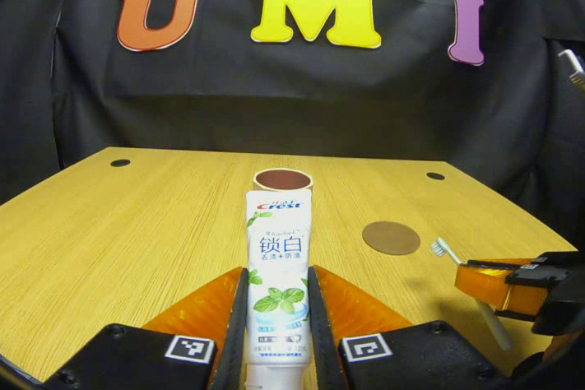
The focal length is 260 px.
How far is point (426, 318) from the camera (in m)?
0.198
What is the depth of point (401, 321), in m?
0.081
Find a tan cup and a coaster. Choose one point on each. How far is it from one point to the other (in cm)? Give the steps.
Tan cup: at (282, 179), depth ≈ 33.2 cm
Coaster: at (390, 238), depth ≈ 33.7 cm
Difference in the image plane ≈ 18.1 cm
Depth difference = 33.7 - 33.2 = 0.5 cm
Total distance = √(difference in the image plane² + depth difference²) = √(18.1² + 0.5²) = 18.1 cm
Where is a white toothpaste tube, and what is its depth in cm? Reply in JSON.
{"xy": [277, 274], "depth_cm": 12.4}
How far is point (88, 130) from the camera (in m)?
0.661
